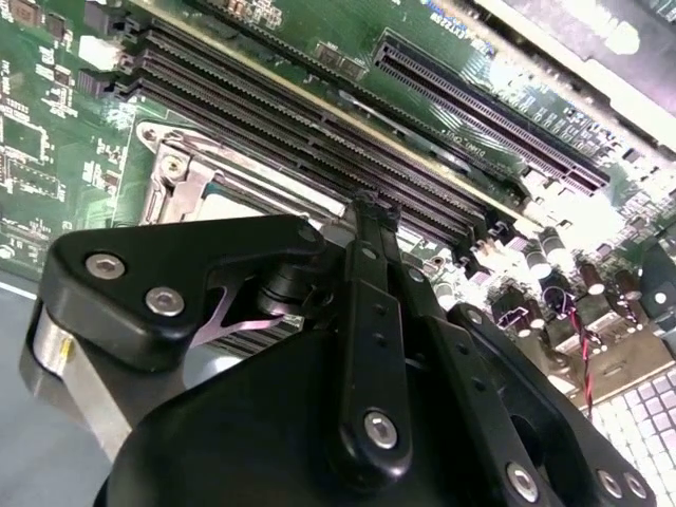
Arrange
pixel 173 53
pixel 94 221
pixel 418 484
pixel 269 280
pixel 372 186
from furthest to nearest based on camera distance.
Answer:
1. pixel 94 221
2. pixel 372 186
3. pixel 173 53
4. pixel 269 280
5. pixel 418 484

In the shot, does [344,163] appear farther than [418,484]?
Yes

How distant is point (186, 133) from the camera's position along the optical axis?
0.15m

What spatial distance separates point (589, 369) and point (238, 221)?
0.566 ft

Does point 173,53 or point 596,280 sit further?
point 596,280

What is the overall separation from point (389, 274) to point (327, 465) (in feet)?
0.22

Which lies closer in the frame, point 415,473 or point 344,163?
point 415,473

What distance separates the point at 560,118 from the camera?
137 millimetres

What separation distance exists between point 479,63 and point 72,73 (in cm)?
13.5

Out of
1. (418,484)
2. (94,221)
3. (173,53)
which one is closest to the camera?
(418,484)

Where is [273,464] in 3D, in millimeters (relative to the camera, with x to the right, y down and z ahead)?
(-9, 30, 58)

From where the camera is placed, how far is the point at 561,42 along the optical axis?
0.200 ft

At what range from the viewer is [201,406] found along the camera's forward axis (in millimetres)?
61

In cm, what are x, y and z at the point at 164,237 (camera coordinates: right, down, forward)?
(-3.5, -0.3, 8.5)

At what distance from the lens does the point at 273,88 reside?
5.31 inches

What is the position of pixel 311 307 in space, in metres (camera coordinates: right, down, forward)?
(-0.007, 0.015, 0.110)

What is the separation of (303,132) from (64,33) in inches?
3.25

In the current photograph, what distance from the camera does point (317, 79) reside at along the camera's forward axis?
125 millimetres

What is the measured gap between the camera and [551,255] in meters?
0.16

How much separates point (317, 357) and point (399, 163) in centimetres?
9.0

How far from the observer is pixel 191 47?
0.13 metres

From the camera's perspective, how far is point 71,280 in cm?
6.7
